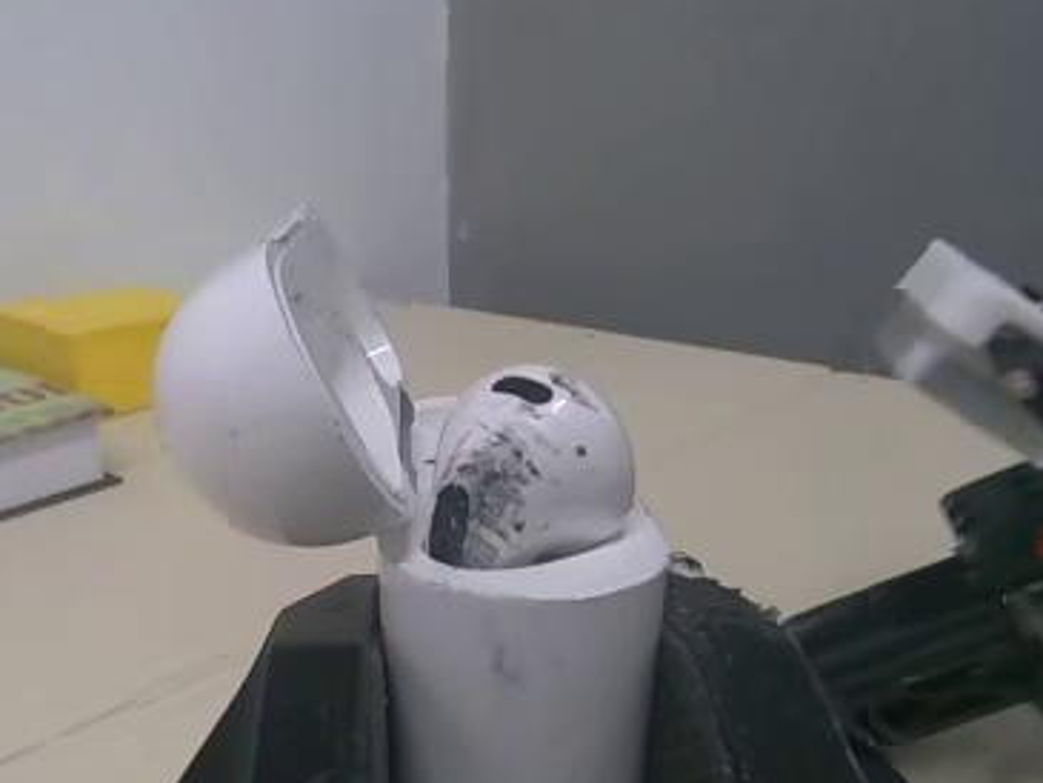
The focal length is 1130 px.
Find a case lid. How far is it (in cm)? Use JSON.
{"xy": [275, 384], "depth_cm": 7.0}
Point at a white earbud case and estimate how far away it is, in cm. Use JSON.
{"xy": [512, 704], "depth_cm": 7.4}
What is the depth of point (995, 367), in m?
0.227
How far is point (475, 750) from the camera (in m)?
0.076
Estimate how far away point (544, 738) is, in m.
0.075
